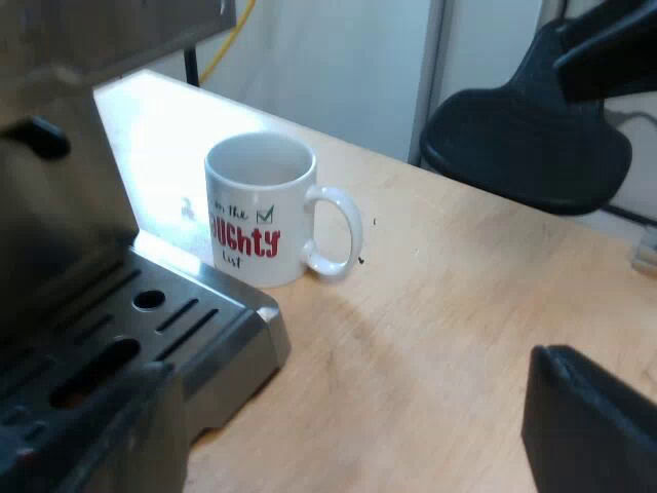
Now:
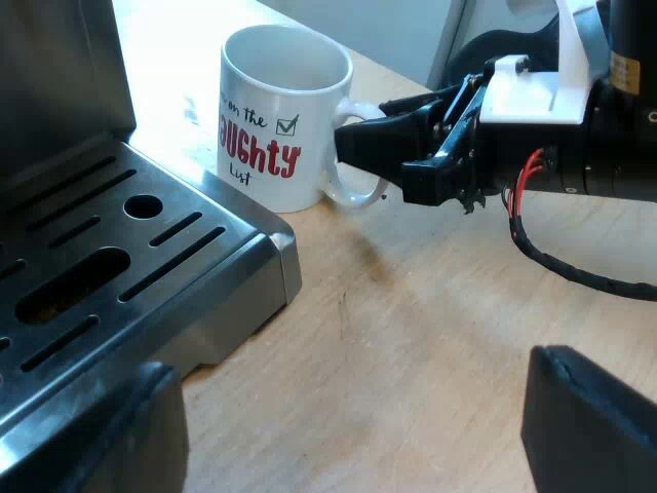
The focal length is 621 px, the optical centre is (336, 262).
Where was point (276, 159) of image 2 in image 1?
[260, 243]
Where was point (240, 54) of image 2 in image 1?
[221, 162]
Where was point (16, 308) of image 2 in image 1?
[50, 398]
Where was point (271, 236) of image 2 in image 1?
[258, 311]
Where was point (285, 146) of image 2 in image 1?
[266, 231]
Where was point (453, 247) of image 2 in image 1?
[426, 299]
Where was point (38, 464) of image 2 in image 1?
on the gripper
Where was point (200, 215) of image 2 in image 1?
[197, 301]
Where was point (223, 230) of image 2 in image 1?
[217, 311]
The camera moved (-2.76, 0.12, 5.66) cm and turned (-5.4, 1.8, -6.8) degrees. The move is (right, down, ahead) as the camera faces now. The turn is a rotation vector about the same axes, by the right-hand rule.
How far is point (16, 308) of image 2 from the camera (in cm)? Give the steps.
In image 1: (50, 398)
Lens distortion: small
Without the rotation = (50, 398) rotated by (5.4, -1.8, 6.8) degrees = (19, 304)
Shift in y = 304 − 308 = -4 px, too small to triangulate
Depth by eye ≈ 26.5 cm
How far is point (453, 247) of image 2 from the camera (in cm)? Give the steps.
In image 1: (426, 299)
Lens distortion: small
Without the rotation = (426, 299) rotated by (5.4, -1.8, 6.8) degrees = (405, 250)
Shift in x = 405 − 453 = -48 px
Pixels from centre = 405 − 336 = 69 px
Depth = (focal length × move right − pixels from centre × move ahead) ÷ shift = (621 × (-2.76) − 69 × 5.66) ÷ (-48) = (-1713.96 − 390.54) ÷ (-48) = -2104.5 ÷ (-48) = 43.8 cm
